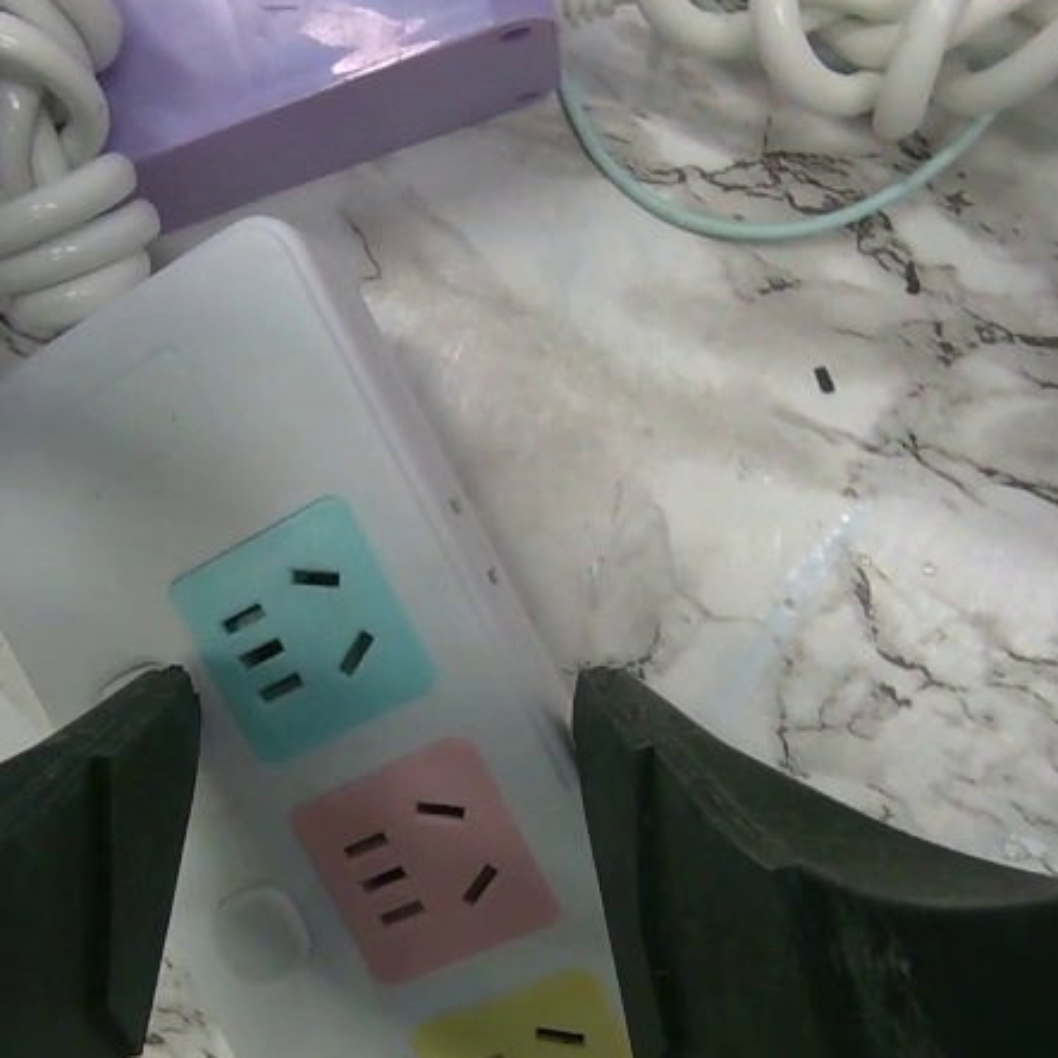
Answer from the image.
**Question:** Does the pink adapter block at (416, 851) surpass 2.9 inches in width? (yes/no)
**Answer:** No

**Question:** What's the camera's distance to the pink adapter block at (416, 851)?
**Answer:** ~5.6 inches

